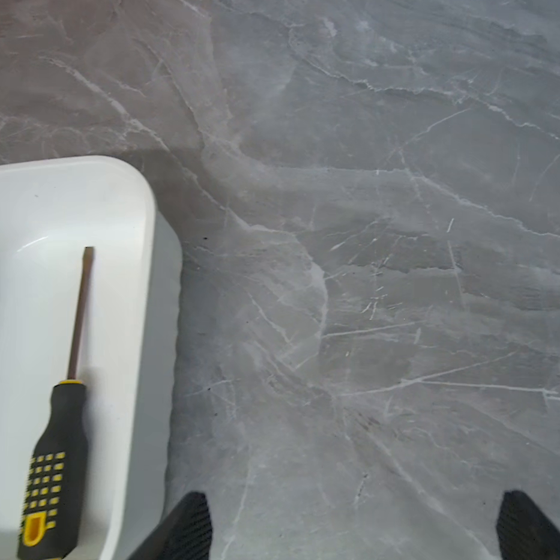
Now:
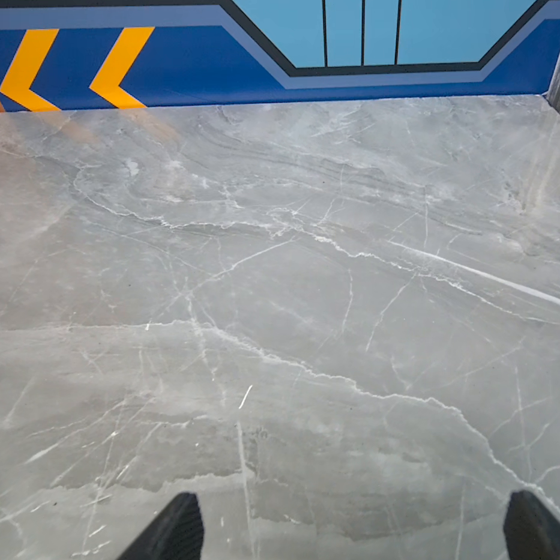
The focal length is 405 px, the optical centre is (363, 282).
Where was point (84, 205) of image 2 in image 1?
[304, 66]
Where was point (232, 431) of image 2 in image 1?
[445, 245]
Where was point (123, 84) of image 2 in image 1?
out of view
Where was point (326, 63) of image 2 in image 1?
out of view
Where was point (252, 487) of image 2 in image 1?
[461, 277]
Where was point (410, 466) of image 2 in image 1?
[556, 276]
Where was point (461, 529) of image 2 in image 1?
out of view
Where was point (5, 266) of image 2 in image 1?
[268, 117]
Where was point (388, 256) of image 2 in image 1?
[547, 127]
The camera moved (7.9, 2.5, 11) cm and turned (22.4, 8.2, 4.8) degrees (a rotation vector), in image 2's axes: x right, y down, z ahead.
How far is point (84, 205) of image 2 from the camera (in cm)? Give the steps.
Match in image 1: (304, 66)
Lens distortion: small, but non-square pixels can throw off triangulation
Estimated depth ≈ 28.2 cm
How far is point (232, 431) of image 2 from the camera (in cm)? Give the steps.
Match in image 1: (445, 245)
Lens distortion: small, but non-square pixels can throw off triangulation
Estimated depth ≈ 18.1 cm
